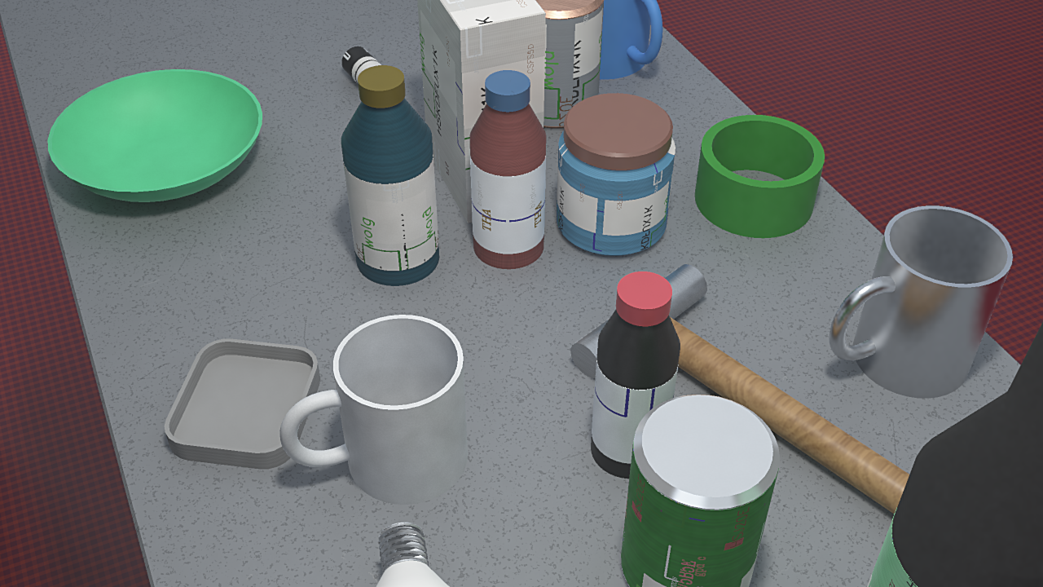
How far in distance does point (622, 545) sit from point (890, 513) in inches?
6.55

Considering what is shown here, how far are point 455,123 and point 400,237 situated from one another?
0.100m

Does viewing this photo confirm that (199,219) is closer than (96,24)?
Yes

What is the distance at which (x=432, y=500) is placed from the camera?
695mm

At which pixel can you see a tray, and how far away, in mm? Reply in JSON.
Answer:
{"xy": [239, 403], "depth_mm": 746}

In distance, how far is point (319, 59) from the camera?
1047 millimetres

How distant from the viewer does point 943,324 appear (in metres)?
0.708

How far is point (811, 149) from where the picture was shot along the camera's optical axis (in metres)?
0.875

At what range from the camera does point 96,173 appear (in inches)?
35.86

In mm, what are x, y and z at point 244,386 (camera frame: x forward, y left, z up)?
(757, 181, -60)

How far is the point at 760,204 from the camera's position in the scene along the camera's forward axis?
33.38 inches

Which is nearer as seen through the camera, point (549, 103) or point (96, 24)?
point (549, 103)

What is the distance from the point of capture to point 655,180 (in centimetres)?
81.0

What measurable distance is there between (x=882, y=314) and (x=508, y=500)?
0.263 m

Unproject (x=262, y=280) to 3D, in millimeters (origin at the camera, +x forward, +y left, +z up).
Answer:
(835, 187, 10)

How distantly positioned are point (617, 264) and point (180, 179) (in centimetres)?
35.2

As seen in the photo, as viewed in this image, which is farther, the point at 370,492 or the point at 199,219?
the point at 199,219

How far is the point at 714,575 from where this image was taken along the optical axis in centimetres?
60.2

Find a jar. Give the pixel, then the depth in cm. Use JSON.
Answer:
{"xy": [614, 174], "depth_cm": 80.0}
